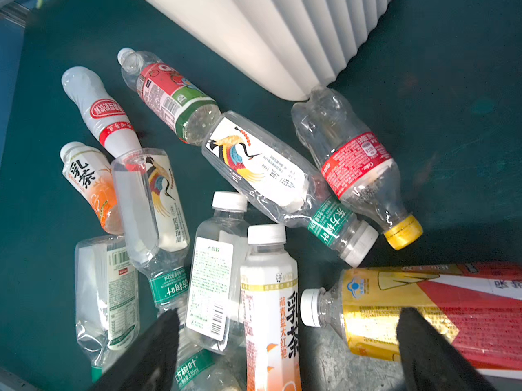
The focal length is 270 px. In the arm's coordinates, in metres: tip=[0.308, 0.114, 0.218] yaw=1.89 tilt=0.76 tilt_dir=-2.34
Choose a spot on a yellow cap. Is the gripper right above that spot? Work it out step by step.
Yellow cap: pixel (408, 229)
Where the gripper would land: (357, 261)
Error right in the picture: about 0.044 m
Error up in the picture: about 0.027 m
Picture right, in the arm's axes = (cos(yaw), sin(yaw)) = (cos(1.89), sin(1.89)) = (-0.314, 0.949)
Picture up, in the arm's axes = (-sin(yaw), cos(yaw)) = (-0.949, -0.314)
Move = error right * picture right + error up * picture up = 0.044 * (-0.314, 0.949) + 0.027 * (-0.949, -0.314) = (-0.039, 0.033) m
New position = tip + move = (0.308, 0.114) + (-0.039, 0.033) = (0.269, 0.147) m
Distance to move = sqrt((-0.039)^2 + 0.033^2) = 0.051 m
Lined up (within 0.02 m)? 0.051 >= 0.02, so no
